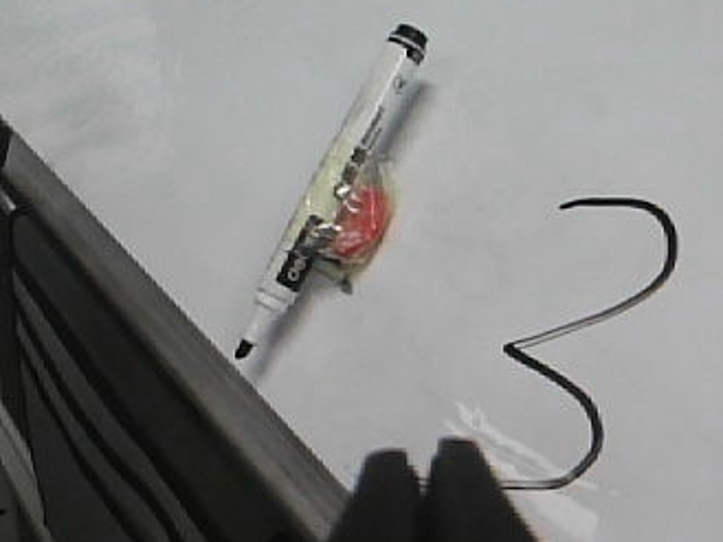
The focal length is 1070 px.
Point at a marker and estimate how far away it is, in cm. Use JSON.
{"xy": [372, 113], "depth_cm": 40.0}
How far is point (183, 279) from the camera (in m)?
0.465
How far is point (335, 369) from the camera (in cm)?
38.9
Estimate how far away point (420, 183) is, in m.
0.406
